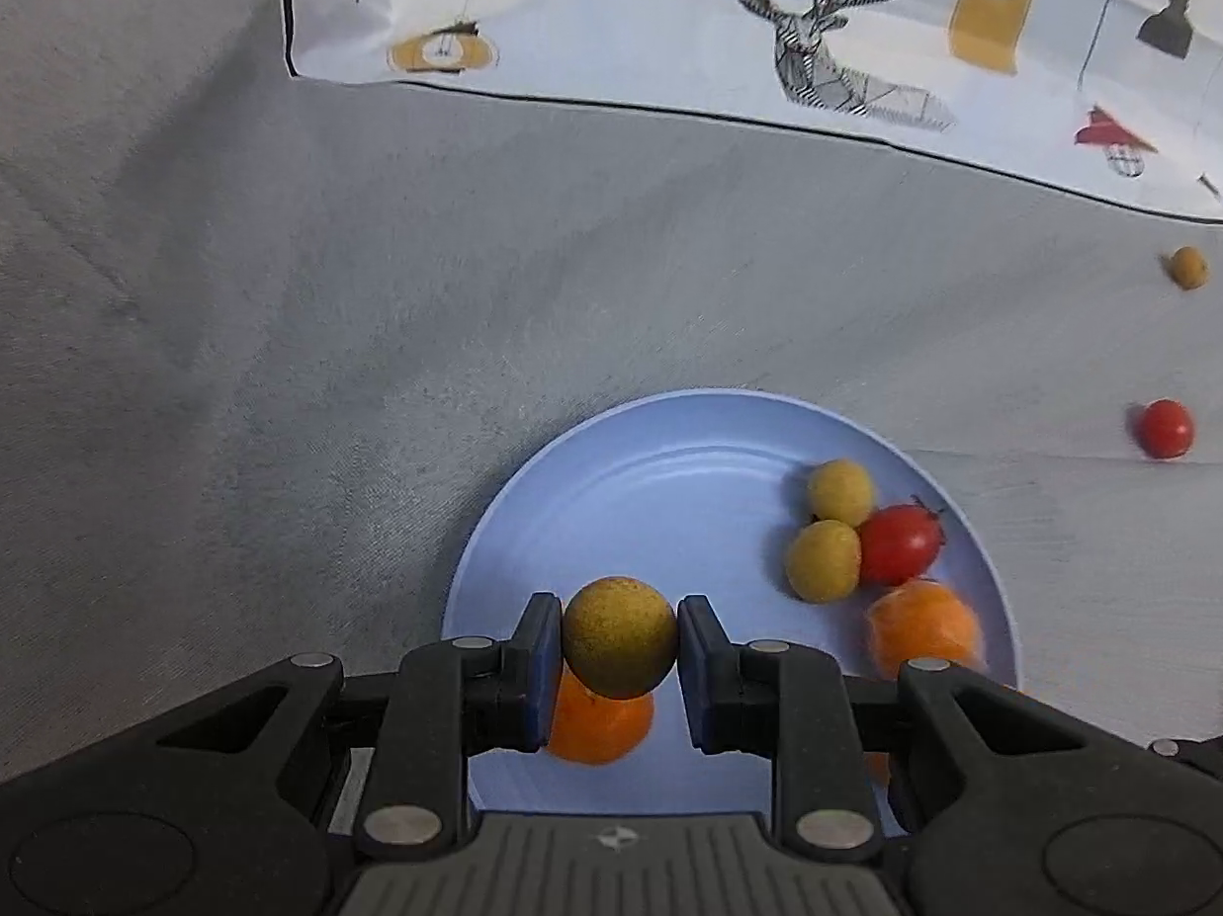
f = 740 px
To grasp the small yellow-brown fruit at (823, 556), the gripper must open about 26 millimetres.
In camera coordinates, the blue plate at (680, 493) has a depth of 259 millimetres.
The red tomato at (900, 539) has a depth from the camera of 240 millimetres.
